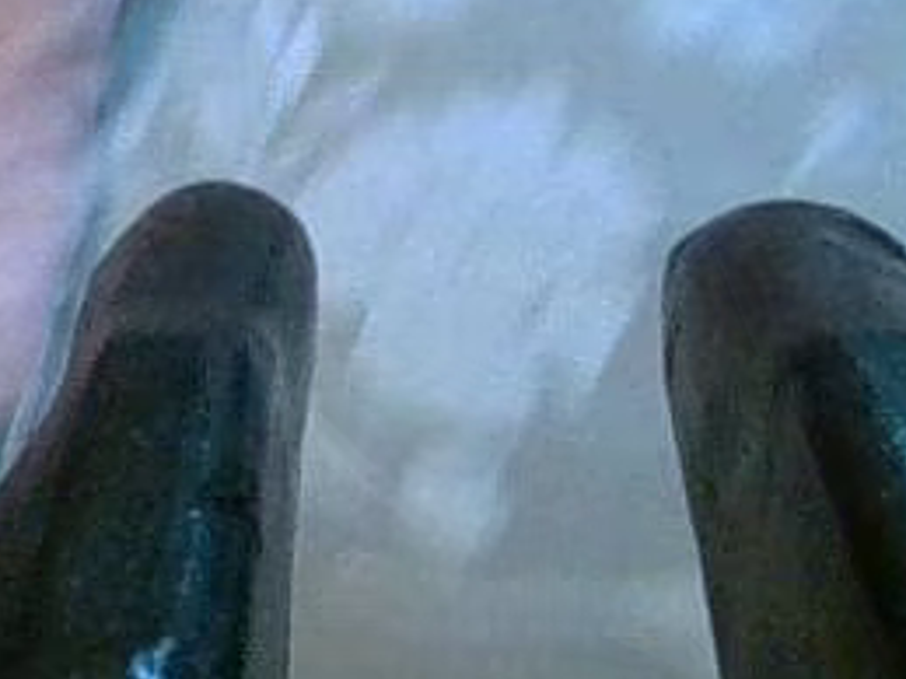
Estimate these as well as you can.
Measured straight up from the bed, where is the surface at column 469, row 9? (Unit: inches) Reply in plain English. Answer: It's 0.0 in up.
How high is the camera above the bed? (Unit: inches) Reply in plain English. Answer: The camera is at 14.3 in.
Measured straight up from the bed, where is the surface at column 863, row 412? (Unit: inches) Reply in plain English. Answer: Its height is 11.8 in.
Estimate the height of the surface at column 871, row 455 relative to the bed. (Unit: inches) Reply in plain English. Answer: It's 11.8 in up.
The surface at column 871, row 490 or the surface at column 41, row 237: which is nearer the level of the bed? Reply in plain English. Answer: It's the surface at column 41, row 237.
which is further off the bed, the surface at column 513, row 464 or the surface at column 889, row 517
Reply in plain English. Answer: The surface at column 889, row 517 is higher.
